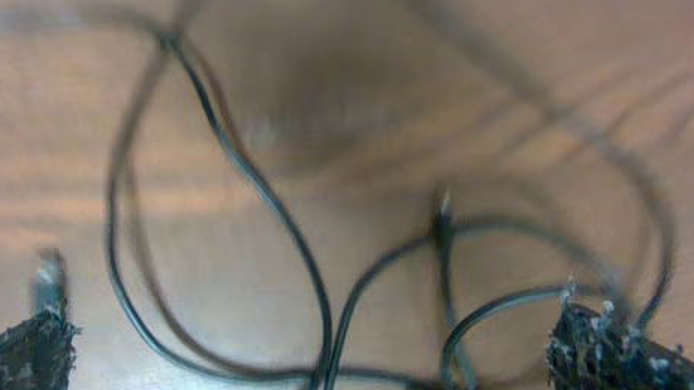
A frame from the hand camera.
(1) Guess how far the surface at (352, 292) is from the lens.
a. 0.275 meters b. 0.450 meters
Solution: a
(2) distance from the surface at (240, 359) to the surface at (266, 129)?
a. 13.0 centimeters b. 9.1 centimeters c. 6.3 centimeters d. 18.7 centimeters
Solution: a
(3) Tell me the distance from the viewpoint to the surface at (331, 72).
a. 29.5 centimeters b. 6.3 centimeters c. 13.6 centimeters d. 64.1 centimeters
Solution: a
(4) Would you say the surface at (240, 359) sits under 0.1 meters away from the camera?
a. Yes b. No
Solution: b
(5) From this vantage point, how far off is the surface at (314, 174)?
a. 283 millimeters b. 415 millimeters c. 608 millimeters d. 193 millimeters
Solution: a
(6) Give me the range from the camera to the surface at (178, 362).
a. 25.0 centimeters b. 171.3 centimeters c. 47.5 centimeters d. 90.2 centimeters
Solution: a
